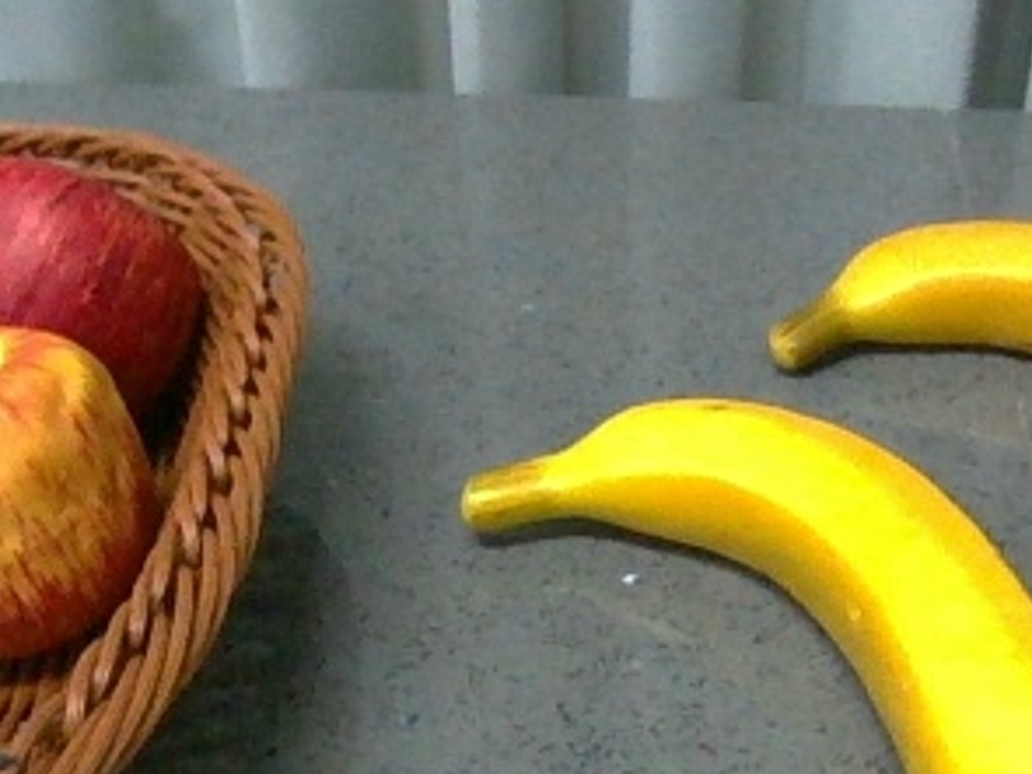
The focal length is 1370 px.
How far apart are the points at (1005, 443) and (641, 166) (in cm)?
22.9
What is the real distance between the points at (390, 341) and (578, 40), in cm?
29.9
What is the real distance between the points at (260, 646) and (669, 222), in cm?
26.1
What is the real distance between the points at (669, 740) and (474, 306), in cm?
21.0
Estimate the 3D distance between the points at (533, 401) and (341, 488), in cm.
6.8
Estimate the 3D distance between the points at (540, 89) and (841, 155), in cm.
15.5
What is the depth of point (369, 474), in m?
0.389
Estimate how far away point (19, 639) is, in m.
0.296
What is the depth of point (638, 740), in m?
0.304
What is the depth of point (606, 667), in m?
0.324
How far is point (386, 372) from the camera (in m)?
0.435
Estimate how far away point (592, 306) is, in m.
0.470
